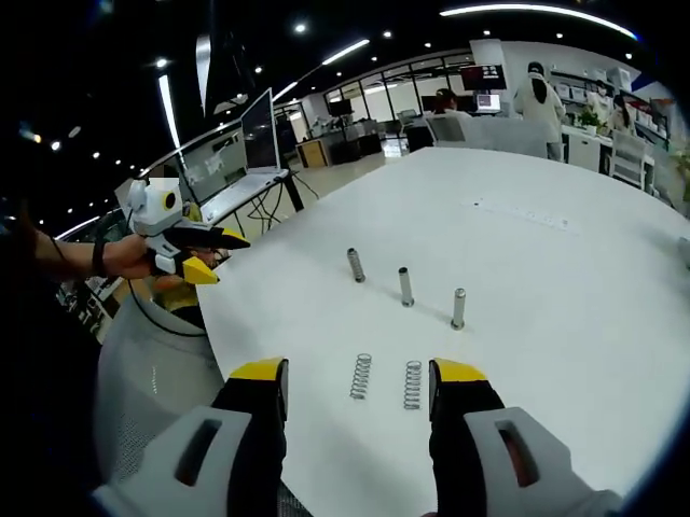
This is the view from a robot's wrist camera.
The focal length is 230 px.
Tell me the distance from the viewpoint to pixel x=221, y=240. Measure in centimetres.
29.7 centimetres
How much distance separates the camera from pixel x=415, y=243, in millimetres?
405 millimetres
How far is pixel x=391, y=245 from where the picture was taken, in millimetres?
422 millimetres
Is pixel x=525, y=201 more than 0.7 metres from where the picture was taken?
no
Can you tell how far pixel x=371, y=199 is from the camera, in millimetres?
631 millimetres
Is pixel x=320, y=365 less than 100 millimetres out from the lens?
no
